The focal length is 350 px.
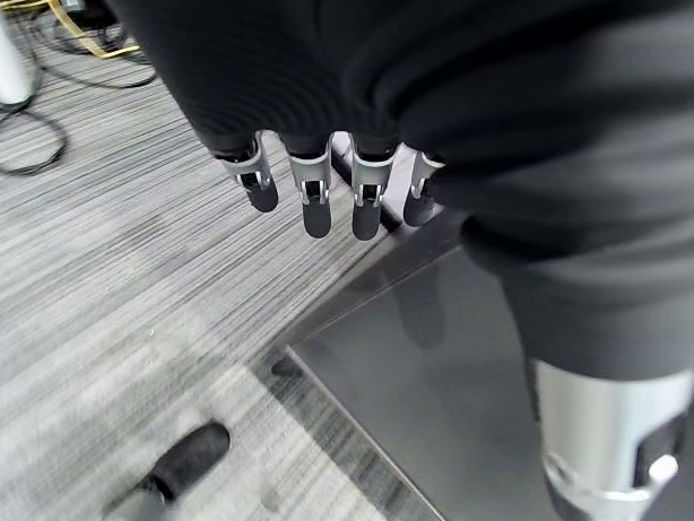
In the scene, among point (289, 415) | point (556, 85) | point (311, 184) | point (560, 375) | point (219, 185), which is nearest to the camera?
point (556, 85)

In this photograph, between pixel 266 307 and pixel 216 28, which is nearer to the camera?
pixel 216 28

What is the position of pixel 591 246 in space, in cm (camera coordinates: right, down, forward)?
(3.7, -0.2, 5.3)

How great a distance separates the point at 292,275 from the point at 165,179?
0.350m

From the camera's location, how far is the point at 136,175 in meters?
0.783

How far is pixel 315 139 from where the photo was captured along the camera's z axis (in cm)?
11.7

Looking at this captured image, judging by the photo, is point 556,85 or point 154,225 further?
point 154,225

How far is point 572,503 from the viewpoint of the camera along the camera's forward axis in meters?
0.081

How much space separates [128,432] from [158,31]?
0.664 m

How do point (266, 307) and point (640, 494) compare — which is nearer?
point (640, 494)

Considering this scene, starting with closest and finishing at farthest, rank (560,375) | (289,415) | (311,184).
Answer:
1. (560,375)
2. (311,184)
3. (289,415)

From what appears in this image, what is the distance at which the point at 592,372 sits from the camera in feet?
0.195

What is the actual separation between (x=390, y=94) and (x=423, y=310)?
0.219 meters

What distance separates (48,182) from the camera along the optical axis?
28.50 inches

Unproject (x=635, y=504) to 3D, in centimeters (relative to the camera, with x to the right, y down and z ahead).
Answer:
(6.2, 5.2, 7.1)

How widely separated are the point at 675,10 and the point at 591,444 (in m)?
0.072

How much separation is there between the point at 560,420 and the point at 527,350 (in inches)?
0.61

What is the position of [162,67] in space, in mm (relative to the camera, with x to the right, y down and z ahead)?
(-37, -39, 75)

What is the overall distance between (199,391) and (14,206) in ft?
1.642

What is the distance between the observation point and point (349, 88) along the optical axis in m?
0.070

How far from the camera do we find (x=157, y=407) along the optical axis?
587 mm

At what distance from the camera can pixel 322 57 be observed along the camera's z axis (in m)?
0.065

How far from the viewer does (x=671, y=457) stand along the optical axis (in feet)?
0.233
